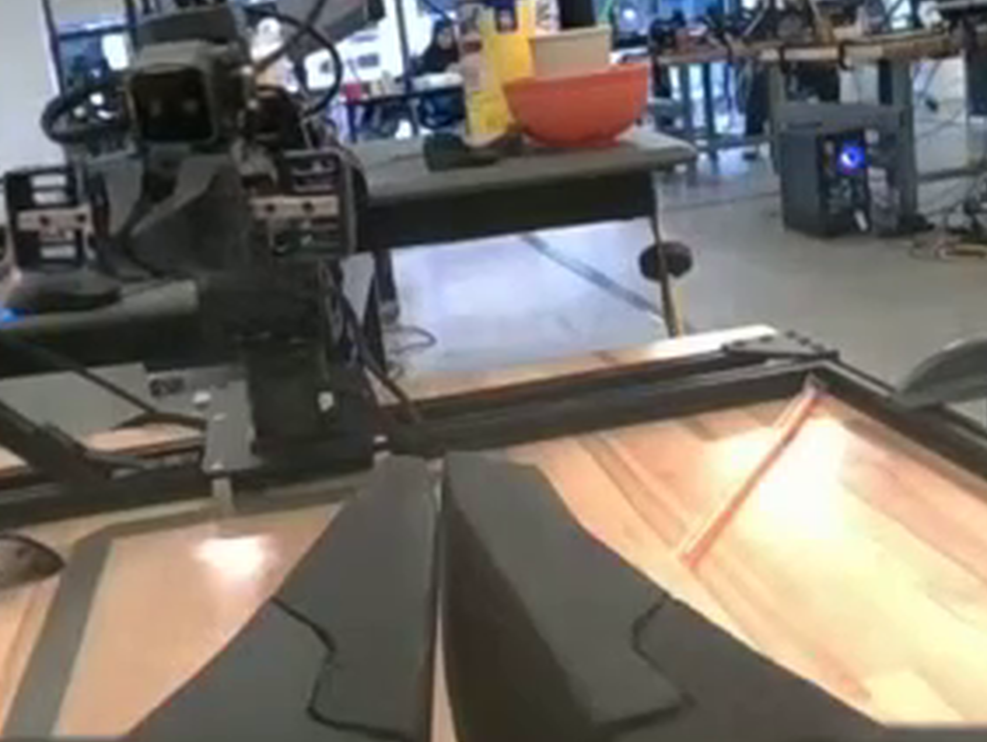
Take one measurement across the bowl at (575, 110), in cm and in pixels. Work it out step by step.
Physical size ≈ 12.7 cm
Opposite edges: (516, 117), (647, 100)
Size in pixels = √((647 - 516)² + (117 - 100)²) = 132 px
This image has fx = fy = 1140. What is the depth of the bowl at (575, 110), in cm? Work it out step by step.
Distance from the camera = focal length · physical size / size in pixels = 1140 · 12.7 / 132 = 109.7 cm
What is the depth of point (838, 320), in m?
3.616
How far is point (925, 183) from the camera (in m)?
4.486
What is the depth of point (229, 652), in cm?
6.7
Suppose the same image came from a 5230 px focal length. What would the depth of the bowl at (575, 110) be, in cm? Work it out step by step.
Distance from the camera = focal length · physical size / size in pixels = 5230 · 12.7 / 132 = 503.2 cm
